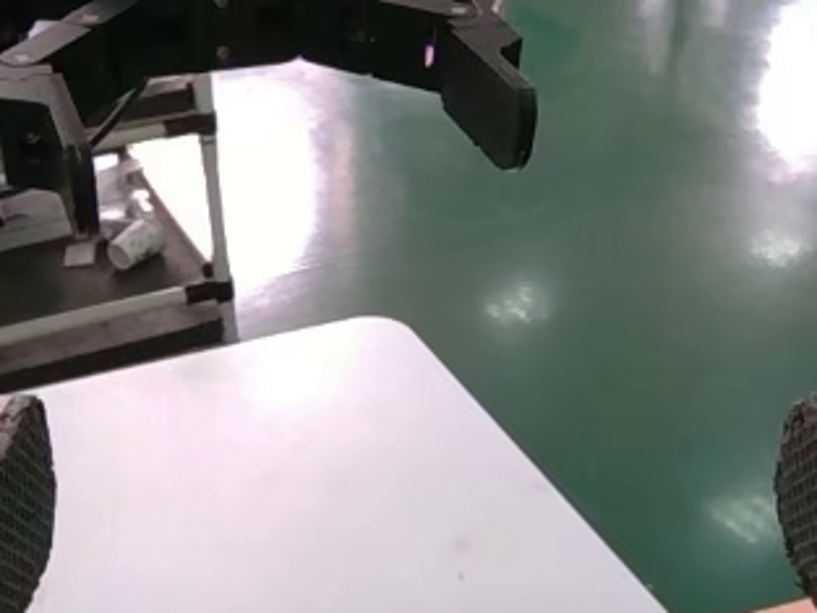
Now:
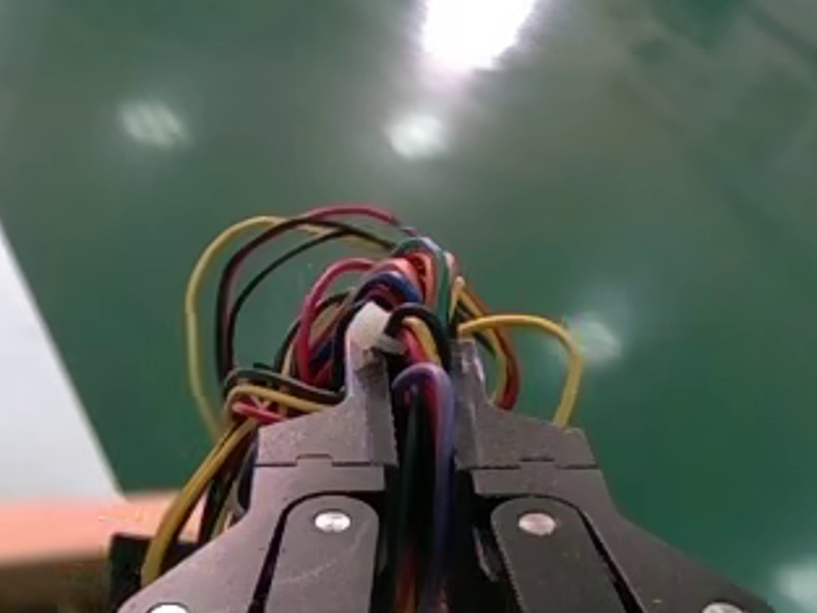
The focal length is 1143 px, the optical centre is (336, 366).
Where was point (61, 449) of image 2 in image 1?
[607, 596]
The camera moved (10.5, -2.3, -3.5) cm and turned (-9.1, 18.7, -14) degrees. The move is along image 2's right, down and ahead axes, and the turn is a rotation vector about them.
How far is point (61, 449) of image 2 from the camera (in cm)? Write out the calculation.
Match in image 1: (607, 596)
Lens distortion: small
Without the rotation = (607, 596) rotated by (9.1, -18.7, 14) degrees = (191, 421)
Parallax in x = 191 - 61 = 130 px
Pixels from centre = 191 - 336 = -145 px
Depth = (focal length · move right - pixels from centre · move ahead) / parallax = (1143 · 10.5 - (-145) · (-3.5)) / 130 = (12001.5 - 507.5) / 130 = 11494 / 130 = 88.4 cm
